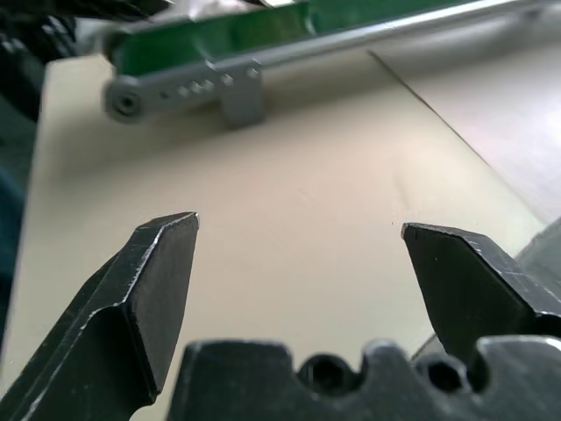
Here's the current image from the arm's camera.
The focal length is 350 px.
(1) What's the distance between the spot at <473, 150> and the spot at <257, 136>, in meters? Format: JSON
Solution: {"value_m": 0.198}
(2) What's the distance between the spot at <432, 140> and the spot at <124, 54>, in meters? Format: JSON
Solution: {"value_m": 0.282}
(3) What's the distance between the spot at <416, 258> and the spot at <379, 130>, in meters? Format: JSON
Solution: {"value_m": 0.258}
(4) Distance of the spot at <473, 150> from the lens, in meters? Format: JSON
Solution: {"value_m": 0.308}
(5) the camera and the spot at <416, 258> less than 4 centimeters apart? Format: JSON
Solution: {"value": false}
